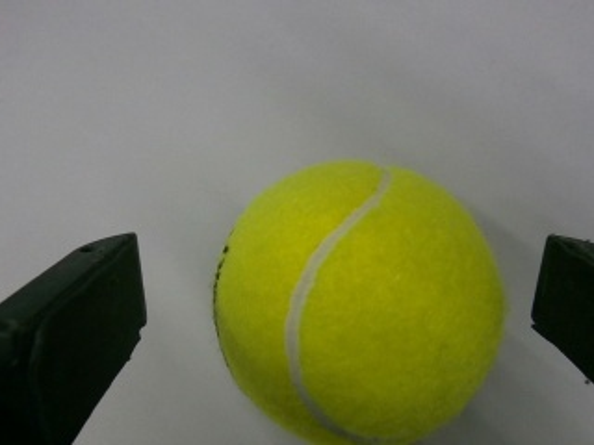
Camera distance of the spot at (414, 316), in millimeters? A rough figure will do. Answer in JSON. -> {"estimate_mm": 67}
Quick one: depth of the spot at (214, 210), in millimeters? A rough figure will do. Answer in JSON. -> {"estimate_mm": 146}
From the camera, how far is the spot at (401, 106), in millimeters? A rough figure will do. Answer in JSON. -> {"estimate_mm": 146}
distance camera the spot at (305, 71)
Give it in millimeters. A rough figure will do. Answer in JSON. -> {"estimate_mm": 155}
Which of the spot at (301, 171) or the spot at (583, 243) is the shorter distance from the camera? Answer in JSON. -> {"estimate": "spot at (583, 243)"}
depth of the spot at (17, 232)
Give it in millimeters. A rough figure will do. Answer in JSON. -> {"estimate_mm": 156}
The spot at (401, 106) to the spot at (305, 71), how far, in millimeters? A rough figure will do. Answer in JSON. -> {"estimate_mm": 39}
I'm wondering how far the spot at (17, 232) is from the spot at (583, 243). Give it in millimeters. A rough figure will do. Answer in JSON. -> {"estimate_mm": 183}
